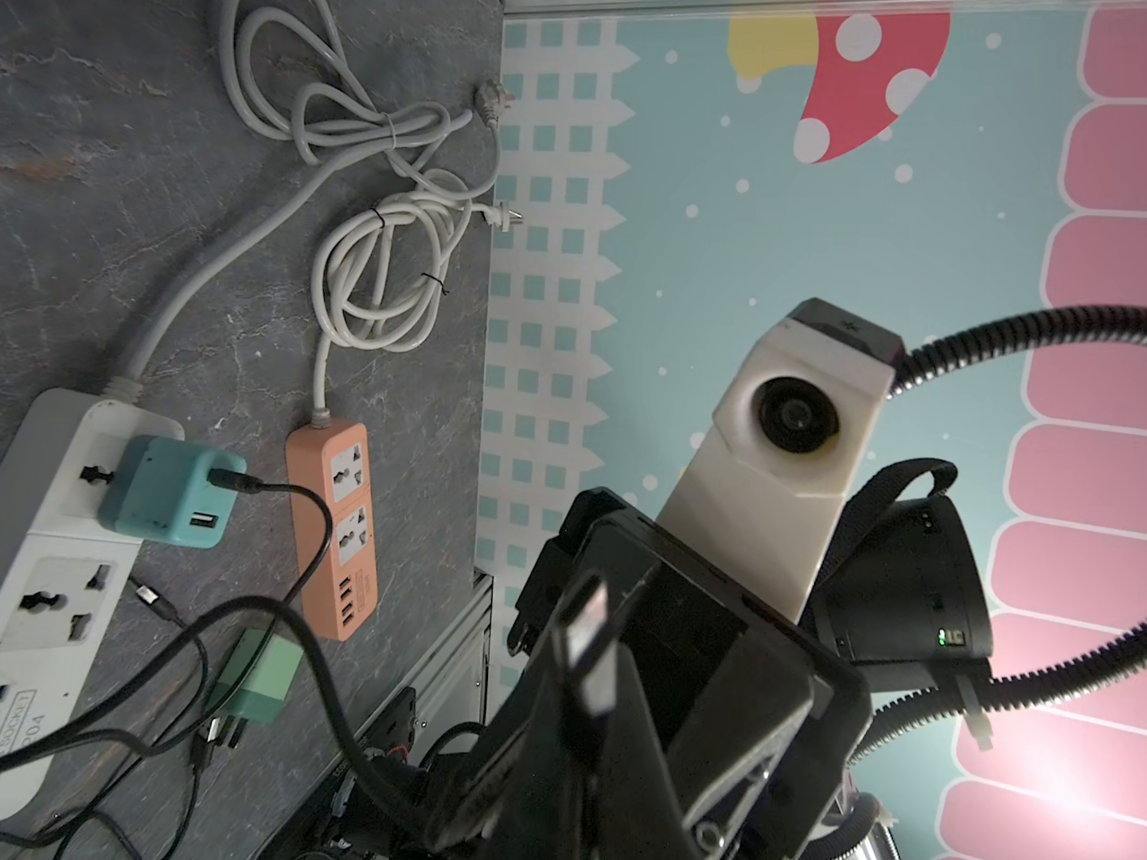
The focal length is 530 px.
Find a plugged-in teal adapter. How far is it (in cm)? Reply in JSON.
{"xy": [161, 502], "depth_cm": 22.7}
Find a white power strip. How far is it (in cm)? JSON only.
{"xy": [13, 625], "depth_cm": 20.9}
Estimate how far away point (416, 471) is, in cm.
55.1
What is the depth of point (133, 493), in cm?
23.2
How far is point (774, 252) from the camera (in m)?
0.640
